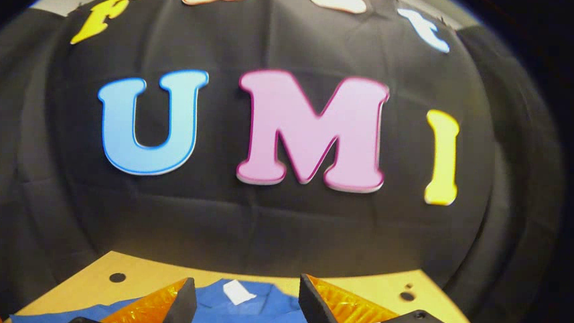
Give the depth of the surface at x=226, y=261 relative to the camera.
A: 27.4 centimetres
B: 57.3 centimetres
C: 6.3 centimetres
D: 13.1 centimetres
B
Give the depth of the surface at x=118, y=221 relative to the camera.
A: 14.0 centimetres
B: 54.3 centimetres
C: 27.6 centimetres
B
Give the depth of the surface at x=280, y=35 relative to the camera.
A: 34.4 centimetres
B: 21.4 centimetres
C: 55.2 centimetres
C
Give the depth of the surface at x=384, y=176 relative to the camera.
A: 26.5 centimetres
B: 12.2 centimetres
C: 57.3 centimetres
C
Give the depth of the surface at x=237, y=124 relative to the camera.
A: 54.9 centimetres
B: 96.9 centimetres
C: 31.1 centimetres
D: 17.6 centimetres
A
